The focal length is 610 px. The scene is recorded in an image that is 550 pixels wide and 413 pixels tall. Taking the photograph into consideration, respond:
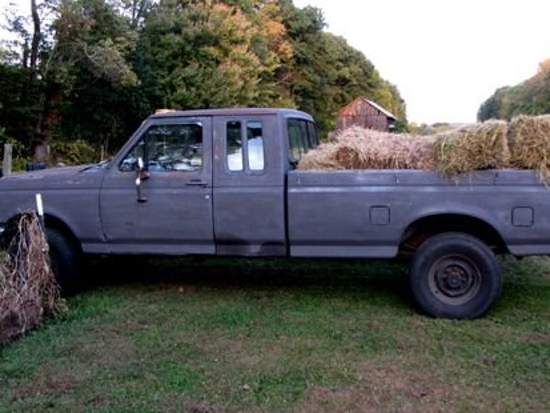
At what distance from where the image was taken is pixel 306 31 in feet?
178

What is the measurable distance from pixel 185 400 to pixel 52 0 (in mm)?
23809

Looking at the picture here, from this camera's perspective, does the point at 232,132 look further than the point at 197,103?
No

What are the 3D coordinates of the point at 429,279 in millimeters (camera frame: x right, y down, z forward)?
(1461, 686, 5723)

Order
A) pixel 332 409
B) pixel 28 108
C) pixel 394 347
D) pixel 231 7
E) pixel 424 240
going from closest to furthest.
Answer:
pixel 332 409
pixel 394 347
pixel 424 240
pixel 28 108
pixel 231 7

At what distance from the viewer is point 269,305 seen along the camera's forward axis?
6239 millimetres

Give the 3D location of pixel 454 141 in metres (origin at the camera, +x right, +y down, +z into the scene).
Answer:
(1.66, -0.60, 5.58)

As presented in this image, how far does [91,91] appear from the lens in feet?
90.2

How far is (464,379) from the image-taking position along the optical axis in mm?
4353

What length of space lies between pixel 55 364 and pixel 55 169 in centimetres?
302

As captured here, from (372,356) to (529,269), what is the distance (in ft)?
12.6

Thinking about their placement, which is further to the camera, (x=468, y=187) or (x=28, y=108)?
(x=28, y=108)

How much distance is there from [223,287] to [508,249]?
3.16m

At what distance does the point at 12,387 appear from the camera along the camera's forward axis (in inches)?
174

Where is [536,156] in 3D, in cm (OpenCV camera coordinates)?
(235, -45, 543)

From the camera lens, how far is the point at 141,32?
30.8m

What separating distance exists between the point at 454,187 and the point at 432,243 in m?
0.56

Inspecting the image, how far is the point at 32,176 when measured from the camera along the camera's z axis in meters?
6.75

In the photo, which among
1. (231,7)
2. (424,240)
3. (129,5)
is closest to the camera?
(424,240)

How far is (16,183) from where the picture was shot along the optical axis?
22.0ft

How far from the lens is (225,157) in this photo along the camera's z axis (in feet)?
20.4

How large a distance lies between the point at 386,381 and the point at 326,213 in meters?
1.92

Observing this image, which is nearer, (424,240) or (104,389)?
(104,389)
